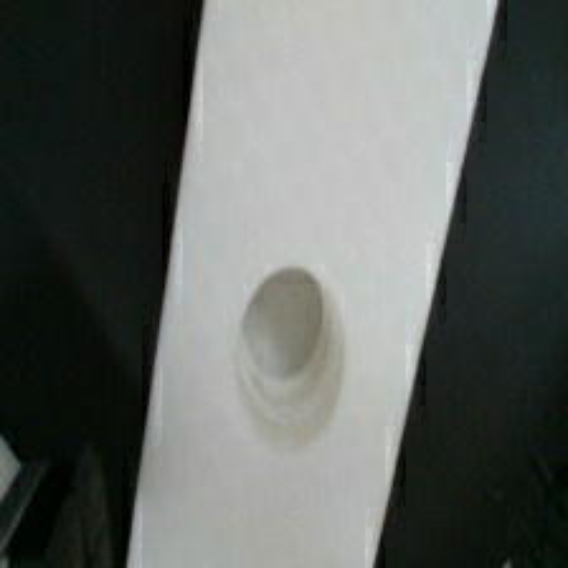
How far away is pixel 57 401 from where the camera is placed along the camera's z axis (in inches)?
4.51

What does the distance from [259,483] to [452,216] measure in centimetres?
7.3

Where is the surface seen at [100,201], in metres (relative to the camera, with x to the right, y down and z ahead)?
(-0.051, -0.012, 0.108)

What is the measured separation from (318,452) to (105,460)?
0.217 feet

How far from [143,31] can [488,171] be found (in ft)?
0.329

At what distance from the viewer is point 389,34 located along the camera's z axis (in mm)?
81

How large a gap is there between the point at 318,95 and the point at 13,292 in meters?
0.088

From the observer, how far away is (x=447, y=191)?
3.45 inches

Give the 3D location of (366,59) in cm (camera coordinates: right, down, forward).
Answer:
(1.6, -2.5, 8.2)

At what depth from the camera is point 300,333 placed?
11.1 cm

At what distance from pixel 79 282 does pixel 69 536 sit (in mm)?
55

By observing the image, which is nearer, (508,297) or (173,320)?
(173,320)

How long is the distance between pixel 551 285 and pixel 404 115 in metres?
0.077

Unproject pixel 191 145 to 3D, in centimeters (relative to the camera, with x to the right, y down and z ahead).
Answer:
(-1.9, -1.5, 8.0)

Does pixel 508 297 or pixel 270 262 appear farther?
pixel 508 297

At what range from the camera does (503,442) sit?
135 millimetres

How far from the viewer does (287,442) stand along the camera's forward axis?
9.5 centimetres

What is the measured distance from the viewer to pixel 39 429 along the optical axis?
115mm

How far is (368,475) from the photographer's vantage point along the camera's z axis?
0.315 ft

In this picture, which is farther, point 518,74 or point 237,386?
point 518,74

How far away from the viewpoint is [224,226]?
83 millimetres
